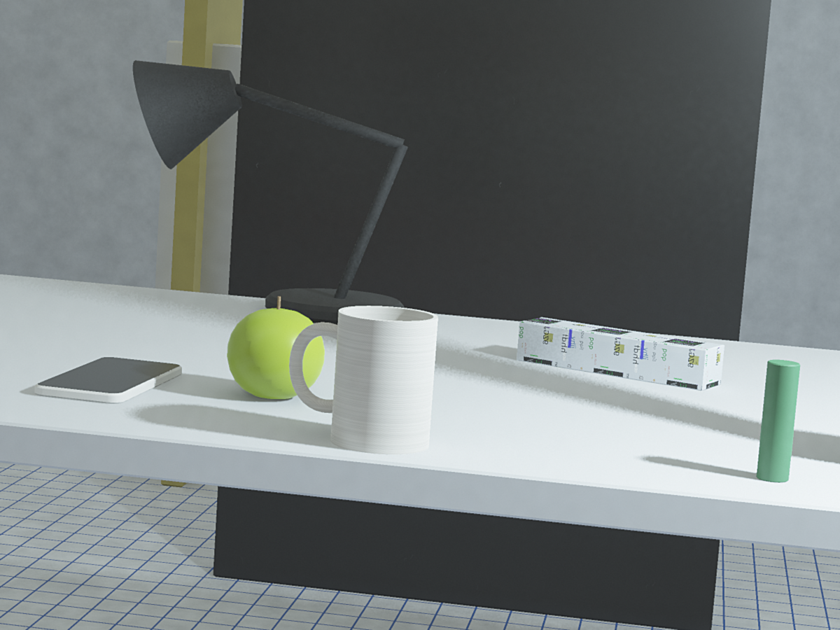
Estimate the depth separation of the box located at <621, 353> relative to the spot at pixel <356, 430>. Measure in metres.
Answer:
0.37 meters
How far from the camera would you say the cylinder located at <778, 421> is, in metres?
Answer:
1.27 meters
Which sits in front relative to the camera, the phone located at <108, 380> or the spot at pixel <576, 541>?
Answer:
the phone located at <108, 380>
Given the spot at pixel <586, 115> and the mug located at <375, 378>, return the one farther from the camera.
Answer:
the spot at pixel <586, 115>
